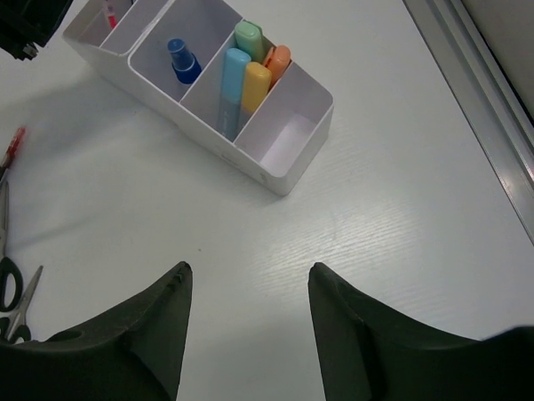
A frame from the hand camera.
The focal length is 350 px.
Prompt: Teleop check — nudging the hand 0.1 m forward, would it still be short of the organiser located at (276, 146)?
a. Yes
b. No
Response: a. Yes

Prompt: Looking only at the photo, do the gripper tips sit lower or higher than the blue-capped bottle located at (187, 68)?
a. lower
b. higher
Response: a. lower

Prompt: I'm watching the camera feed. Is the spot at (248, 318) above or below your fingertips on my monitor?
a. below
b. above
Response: a. below

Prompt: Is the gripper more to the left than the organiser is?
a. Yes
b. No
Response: a. Yes

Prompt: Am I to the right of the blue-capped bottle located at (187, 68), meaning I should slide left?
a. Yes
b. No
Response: a. Yes

